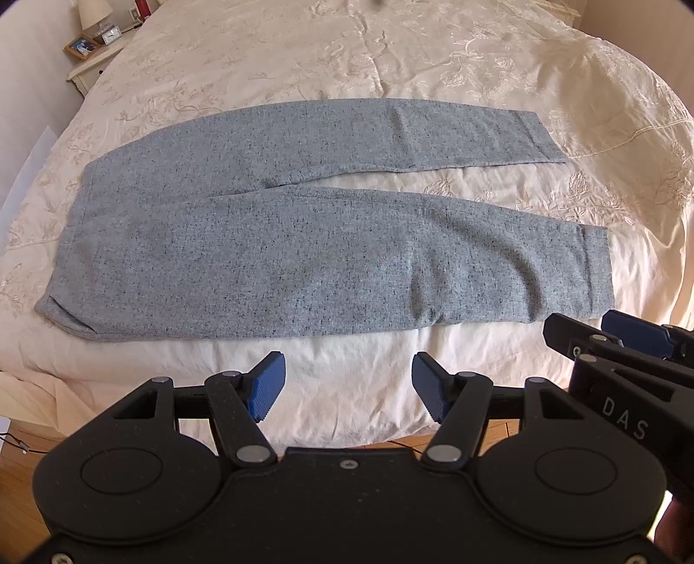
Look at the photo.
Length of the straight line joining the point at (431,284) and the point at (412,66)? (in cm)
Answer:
47.9 centimeters
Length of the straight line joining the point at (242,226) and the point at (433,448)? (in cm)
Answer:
39.1 centimeters
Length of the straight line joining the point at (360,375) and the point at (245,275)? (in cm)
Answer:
18.1 centimeters
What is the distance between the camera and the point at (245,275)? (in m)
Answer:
0.375 meters
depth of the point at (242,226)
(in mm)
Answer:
400 millimeters
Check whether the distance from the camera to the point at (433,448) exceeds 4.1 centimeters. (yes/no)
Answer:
yes
